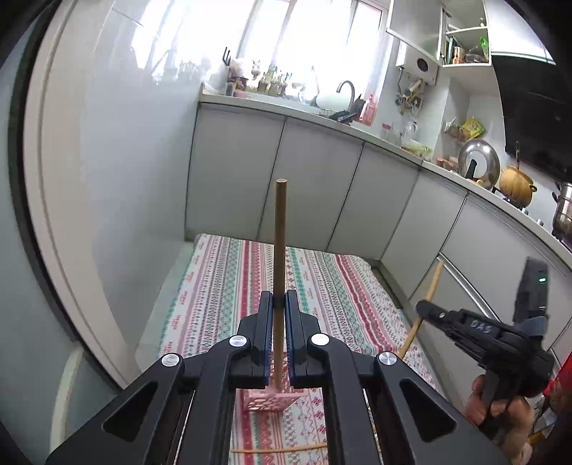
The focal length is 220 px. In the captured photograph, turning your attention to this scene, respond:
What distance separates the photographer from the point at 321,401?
310mm

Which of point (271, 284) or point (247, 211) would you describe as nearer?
point (271, 284)

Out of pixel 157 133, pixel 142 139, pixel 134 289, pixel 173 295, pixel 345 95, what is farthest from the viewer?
pixel 345 95

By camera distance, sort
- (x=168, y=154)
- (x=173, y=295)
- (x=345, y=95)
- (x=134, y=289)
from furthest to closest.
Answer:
(x=345, y=95), (x=173, y=295), (x=168, y=154), (x=134, y=289)

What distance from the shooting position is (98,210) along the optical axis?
33.2 cm

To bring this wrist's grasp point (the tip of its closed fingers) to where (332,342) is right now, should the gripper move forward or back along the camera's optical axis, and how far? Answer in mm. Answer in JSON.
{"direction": "back", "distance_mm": 54}

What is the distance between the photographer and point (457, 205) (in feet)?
2.502

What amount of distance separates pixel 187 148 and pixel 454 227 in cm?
126.4

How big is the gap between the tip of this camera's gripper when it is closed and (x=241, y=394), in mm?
280

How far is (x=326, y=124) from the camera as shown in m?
0.884

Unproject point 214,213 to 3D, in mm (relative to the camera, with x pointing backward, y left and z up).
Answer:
(-1083, 332, 143)

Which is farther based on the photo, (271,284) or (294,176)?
(294,176)

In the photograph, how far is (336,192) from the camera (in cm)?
107.9

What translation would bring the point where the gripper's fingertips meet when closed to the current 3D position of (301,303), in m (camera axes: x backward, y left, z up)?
(-0.402, -0.054, -0.118)

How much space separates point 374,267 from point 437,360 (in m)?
0.766

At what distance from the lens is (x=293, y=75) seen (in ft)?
4.124

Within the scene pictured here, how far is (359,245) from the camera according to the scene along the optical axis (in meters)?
1.264

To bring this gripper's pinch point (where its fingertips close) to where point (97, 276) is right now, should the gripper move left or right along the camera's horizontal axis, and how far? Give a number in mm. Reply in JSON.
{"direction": "left", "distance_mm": 233}

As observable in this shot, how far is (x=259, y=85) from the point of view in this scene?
1228 millimetres

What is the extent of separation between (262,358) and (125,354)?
1.201 feet

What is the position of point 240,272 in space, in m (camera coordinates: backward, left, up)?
(-0.572, 0.103, -0.082)

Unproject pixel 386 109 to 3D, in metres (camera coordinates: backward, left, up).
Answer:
(-1.320, -0.822, 1.020)

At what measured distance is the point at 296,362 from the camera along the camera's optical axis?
0.071m

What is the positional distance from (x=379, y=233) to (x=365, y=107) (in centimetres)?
97.6

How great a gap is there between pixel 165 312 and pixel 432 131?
196.8cm

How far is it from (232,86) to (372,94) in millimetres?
1067

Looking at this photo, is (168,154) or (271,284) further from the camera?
(168,154)
